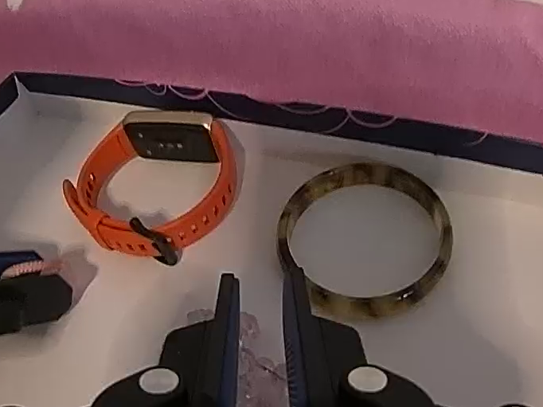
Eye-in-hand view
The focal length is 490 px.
distance camera to the orange watch @ (150,136): 205 mm
width of the orange watch @ (150,136) in scene: 67 mm
